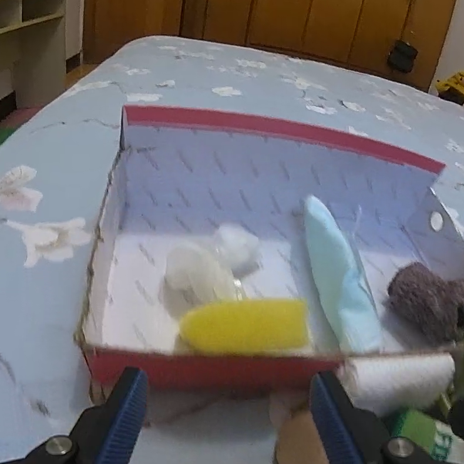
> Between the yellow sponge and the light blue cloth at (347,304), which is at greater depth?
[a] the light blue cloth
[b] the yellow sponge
[a]
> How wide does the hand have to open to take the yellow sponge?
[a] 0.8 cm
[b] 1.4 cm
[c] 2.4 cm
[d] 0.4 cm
[c]
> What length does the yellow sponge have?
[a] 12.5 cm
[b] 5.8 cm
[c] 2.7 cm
[b]
